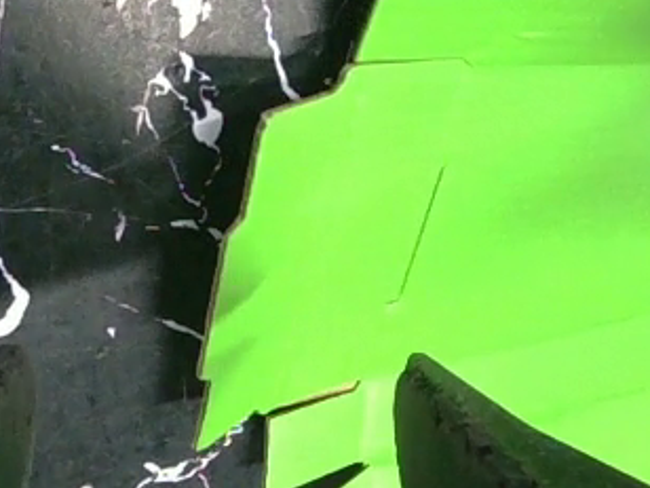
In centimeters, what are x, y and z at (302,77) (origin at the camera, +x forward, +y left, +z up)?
(16.5, 0.4, 3.0)

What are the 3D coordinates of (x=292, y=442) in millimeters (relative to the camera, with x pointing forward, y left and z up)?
(206, 8, -45)

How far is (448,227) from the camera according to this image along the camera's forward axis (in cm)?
19.9

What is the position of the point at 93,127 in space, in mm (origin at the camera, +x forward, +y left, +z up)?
(147, 38, 19)

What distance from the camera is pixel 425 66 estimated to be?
0.17 m

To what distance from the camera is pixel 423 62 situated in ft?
0.56

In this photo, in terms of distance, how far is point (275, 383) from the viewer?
0.640 feet

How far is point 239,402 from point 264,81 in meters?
0.07

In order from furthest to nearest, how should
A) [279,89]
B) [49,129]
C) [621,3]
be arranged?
[621,3]
[279,89]
[49,129]

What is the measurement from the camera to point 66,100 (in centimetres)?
14.2

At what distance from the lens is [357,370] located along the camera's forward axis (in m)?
0.21

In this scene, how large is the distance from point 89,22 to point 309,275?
69 mm

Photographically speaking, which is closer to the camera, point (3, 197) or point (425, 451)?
point (425, 451)

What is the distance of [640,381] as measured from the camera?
276 mm

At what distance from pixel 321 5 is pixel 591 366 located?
0.14 m

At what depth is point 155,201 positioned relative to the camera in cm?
16.1

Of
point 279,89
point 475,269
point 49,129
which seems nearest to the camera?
point 49,129

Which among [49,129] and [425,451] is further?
[49,129]

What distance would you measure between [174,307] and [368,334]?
0.05 meters

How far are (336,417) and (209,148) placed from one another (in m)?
0.08

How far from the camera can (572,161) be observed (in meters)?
0.21

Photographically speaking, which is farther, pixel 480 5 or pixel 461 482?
pixel 480 5

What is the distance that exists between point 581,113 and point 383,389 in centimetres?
7.6
